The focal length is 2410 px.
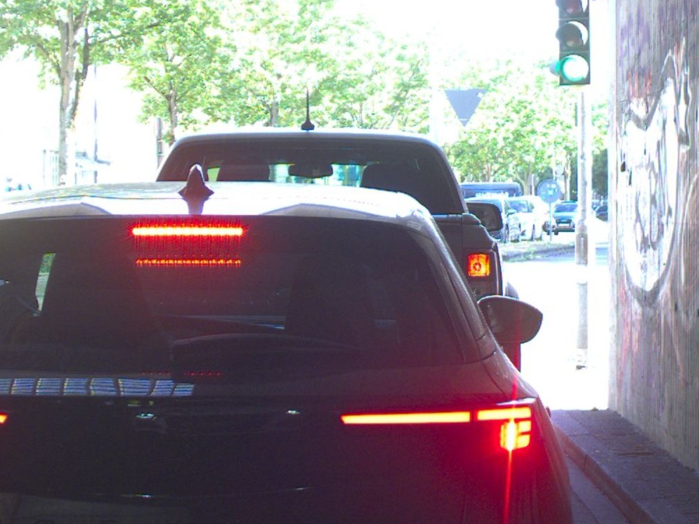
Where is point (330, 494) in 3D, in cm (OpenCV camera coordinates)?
(-4, 48, 500)

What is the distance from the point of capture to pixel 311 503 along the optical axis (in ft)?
16.2

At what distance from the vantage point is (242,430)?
4996mm

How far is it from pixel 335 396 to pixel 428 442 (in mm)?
222

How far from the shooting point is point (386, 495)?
5.03 metres

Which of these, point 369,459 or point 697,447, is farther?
point 697,447

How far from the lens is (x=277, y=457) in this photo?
501 centimetres

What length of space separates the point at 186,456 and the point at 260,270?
1.87 ft

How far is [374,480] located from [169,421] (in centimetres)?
44

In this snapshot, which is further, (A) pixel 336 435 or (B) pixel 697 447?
(B) pixel 697 447

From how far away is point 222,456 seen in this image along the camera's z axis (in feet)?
16.4

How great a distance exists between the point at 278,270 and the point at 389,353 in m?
0.43

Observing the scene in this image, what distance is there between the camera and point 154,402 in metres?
4.99

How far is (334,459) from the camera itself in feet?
16.6

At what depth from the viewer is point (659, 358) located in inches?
564

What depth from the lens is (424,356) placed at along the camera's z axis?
5.22 meters

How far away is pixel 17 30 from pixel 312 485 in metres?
55.9

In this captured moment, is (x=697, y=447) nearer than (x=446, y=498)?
No

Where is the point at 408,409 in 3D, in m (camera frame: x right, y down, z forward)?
(0.13, 0.31, 5.10)

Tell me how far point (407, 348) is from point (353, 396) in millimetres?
227

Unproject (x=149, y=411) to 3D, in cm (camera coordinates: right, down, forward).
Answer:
(-41, 31, 498)
